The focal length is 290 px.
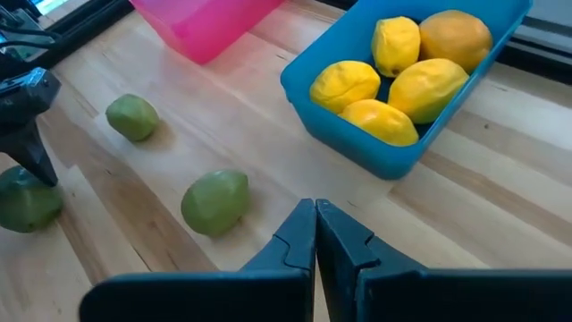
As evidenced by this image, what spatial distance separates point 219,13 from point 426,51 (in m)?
0.236

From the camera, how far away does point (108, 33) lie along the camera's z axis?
467 millimetres

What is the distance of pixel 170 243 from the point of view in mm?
258

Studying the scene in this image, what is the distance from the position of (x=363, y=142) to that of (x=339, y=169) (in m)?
0.056

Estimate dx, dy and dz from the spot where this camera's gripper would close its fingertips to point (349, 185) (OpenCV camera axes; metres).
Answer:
(0.039, 0.002, 0.142)

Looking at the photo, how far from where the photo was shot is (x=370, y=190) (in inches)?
9.63

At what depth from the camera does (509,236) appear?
20.6cm

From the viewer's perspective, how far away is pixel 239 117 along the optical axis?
31.6 cm

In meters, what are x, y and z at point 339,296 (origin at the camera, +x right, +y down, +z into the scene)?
(0.012, 0.034, 0.073)

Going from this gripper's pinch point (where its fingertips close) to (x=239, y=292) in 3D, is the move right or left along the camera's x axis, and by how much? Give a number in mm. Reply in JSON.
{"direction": "left", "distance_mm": 17}

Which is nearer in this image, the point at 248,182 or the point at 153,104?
the point at 248,182

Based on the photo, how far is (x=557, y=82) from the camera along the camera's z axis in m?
0.259

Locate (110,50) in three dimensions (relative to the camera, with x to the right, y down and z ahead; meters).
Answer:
(-0.278, -0.171, 0.440)

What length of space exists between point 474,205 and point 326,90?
5.88 inches

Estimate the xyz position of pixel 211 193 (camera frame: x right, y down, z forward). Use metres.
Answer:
(-0.063, 0.025, 0.229)

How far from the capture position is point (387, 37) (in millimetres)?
269

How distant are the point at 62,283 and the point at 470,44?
417 mm

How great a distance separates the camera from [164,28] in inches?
13.64

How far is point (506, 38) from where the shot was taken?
8.84 inches

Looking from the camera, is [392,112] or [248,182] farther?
[248,182]

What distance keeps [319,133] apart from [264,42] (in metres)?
0.180

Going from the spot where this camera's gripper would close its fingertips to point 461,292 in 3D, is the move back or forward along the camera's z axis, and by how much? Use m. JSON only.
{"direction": "back", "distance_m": 0.075}

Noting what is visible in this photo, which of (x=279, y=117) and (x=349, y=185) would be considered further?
(x=279, y=117)

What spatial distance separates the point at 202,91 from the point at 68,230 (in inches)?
7.97

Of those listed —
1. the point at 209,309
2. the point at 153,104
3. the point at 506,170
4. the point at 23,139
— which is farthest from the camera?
the point at 153,104

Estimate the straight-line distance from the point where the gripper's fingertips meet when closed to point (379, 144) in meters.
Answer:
0.102

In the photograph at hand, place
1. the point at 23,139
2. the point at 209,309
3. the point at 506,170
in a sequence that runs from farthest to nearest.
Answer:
the point at 23,139 → the point at 506,170 → the point at 209,309
